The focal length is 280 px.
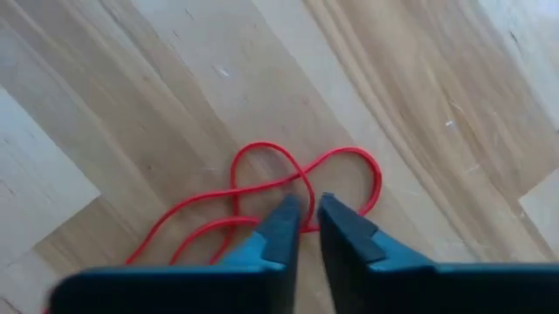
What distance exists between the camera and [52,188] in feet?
0.34

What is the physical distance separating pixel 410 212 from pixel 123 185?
0.12 metres

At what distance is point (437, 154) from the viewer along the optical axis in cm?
12.0

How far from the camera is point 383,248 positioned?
65 millimetres

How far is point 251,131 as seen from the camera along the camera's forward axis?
11.0 cm

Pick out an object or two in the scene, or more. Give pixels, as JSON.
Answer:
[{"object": "red rubber band", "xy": [307, 228]}]

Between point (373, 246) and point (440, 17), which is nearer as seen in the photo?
point (373, 246)

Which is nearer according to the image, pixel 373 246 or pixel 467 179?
pixel 373 246

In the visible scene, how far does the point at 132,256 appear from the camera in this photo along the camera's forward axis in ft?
0.35

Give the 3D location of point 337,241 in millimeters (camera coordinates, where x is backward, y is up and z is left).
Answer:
(-80, -24, -15)

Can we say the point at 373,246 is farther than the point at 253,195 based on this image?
No

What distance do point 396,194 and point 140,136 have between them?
0.10 m

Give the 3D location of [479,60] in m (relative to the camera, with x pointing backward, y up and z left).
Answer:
(-0.118, 0.041, -0.082)

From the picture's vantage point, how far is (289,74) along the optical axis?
0.11 metres

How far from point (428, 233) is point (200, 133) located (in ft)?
0.34

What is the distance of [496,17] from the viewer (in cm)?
11.7

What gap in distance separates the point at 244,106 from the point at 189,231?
53 mm

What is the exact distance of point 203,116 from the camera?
107 millimetres
